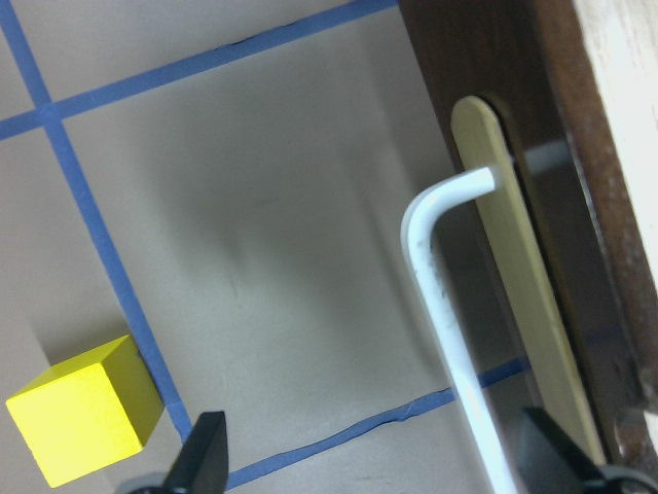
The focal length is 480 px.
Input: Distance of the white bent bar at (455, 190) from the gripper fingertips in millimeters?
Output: 81mm
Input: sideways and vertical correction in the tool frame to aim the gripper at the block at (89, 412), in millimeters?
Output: 133mm left, then 32mm down
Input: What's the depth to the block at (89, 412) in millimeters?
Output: 236mm
